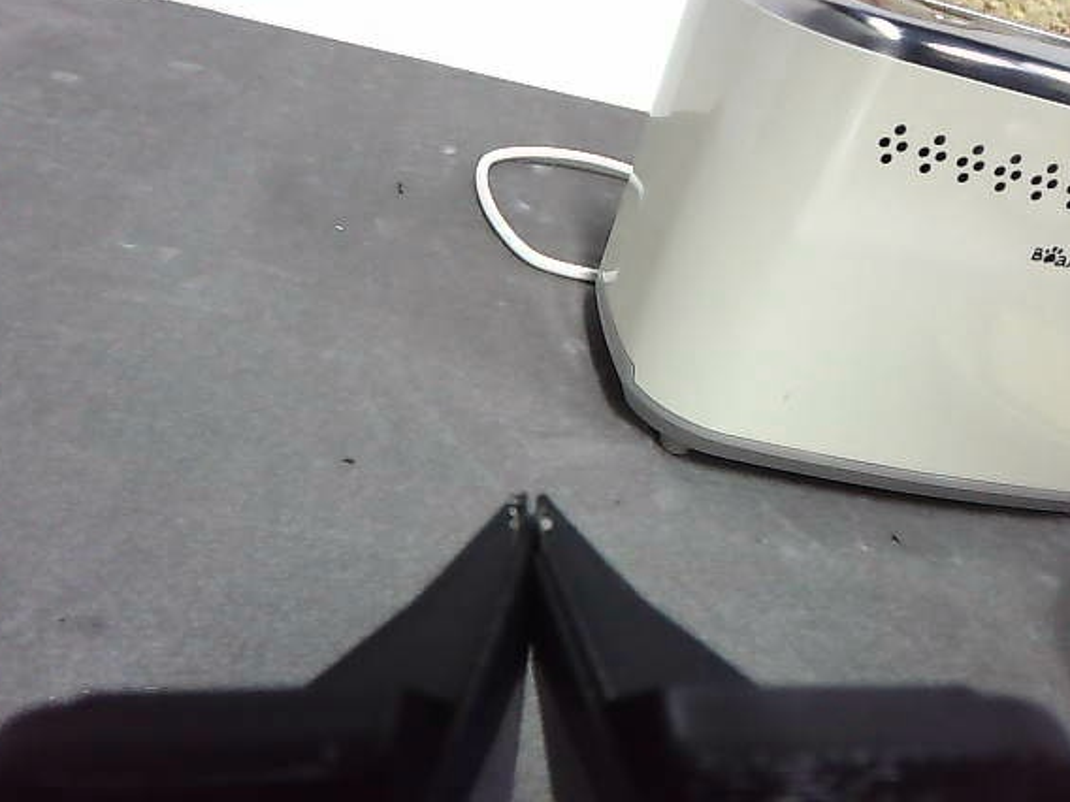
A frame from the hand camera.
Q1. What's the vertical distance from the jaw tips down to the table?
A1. 123 millimetres

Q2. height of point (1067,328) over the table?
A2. 100 millimetres

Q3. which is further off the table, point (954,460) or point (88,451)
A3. point (954,460)

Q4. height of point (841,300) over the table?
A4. 93 millimetres

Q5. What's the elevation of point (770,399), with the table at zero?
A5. 45 millimetres

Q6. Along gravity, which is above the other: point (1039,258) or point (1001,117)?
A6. point (1001,117)

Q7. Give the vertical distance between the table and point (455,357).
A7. 0 millimetres

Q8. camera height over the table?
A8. 216 millimetres

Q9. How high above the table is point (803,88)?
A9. 158 millimetres

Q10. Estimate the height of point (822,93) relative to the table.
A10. 158 millimetres

